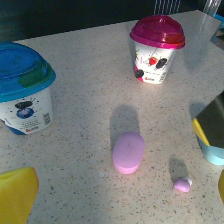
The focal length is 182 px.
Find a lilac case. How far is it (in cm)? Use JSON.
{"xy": [128, 151], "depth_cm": 24.3}
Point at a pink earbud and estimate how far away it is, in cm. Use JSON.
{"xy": [182, 185], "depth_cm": 23.0}
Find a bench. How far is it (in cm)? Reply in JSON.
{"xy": [83, 107], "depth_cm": 32.5}
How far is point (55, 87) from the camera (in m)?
0.355
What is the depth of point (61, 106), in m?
0.323
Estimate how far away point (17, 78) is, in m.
0.210
